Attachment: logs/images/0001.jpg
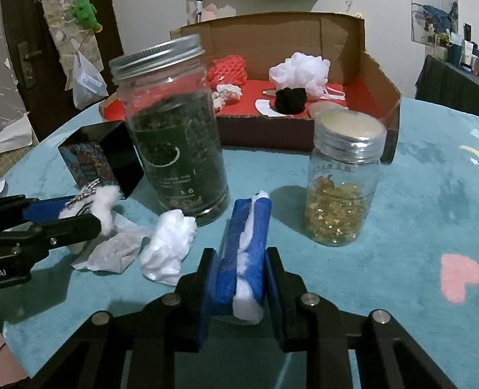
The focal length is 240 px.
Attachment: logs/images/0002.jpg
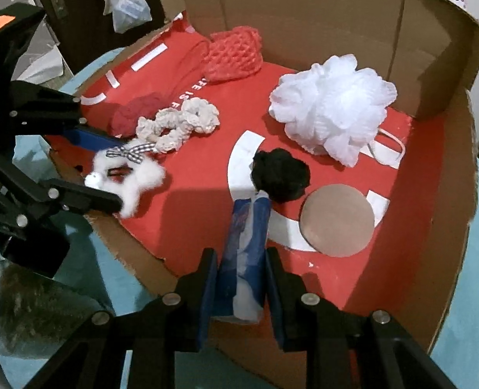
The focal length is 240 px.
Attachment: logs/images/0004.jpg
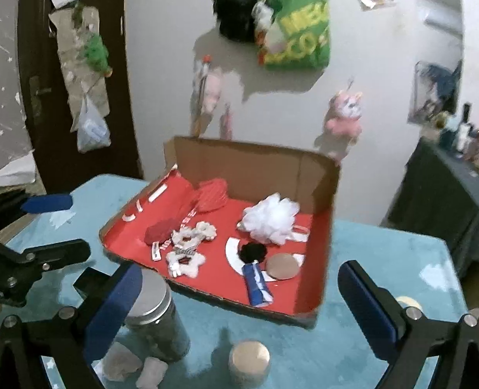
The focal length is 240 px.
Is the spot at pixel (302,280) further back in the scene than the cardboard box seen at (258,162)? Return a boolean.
False
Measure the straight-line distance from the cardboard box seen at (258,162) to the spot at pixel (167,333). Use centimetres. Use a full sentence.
The straight-line distance between the cardboard box seen at (258,162) and the spot at pixel (167,333) is 35.1 centimeters.
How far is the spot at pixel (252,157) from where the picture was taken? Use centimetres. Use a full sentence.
Seen from the camera, the spot at pixel (252,157) lies at a depth of 46.4 centimeters.
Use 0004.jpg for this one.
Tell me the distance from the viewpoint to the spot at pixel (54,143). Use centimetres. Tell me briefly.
The depth of the spot at pixel (54,143) is 98.9 centimeters.
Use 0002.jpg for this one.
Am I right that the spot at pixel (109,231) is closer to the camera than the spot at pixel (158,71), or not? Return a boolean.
True
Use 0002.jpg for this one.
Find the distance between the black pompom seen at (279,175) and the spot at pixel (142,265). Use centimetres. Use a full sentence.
As the crow flies, the black pompom seen at (279,175) to the spot at pixel (142,265) is 10.3 centimeters.
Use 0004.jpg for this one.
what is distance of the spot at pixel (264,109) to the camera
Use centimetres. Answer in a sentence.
The camera's distance to the spot at pixel (264,109) comes out to 121.3 centimeters.
